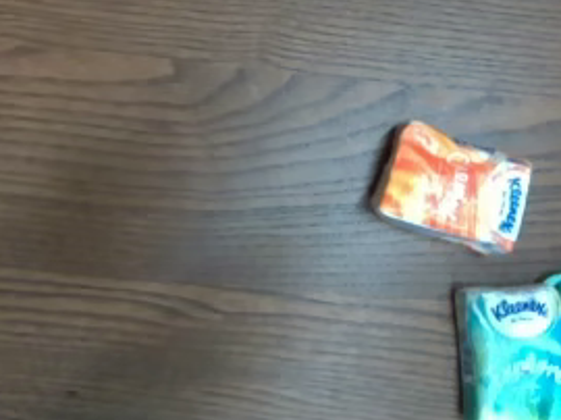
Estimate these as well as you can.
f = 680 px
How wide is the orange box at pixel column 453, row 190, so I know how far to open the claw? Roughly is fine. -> 5 cm
